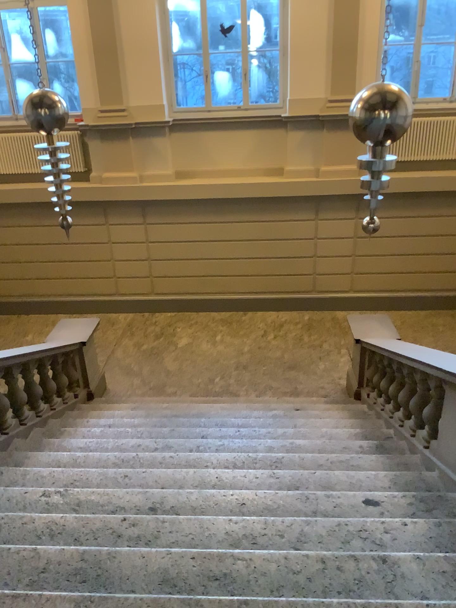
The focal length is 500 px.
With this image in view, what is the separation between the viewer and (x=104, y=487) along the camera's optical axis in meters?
3.13

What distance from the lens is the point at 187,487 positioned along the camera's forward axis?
3080mm

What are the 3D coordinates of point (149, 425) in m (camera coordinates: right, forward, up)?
(-0.71, 4.60, -1.17)

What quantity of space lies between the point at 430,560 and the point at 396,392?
215 cm

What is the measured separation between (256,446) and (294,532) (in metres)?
1.46

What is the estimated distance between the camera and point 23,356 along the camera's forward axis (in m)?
4.34

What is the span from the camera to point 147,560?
2250mm

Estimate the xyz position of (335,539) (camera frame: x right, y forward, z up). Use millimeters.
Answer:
(518, 2418, -1162)

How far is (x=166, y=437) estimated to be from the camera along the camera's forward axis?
4223mm

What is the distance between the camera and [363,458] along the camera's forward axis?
11.9 feet

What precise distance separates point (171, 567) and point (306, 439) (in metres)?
2.10

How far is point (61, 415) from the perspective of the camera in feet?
16.0

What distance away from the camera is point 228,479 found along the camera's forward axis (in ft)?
10.5

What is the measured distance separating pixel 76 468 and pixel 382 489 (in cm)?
204

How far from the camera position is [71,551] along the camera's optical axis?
2.33 meters

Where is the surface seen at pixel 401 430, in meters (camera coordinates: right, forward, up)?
(1.47, 4.23, -1.11)
